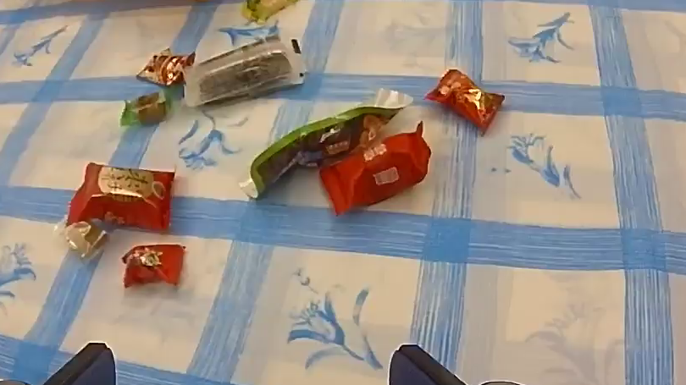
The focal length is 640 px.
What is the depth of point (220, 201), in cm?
39.6
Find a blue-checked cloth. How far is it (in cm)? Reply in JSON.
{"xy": [684, 194], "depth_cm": 31.0}
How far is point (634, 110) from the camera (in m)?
0.355
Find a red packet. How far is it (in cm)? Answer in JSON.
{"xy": [378, 171], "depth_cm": 34.8}
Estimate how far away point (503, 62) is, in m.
0.410
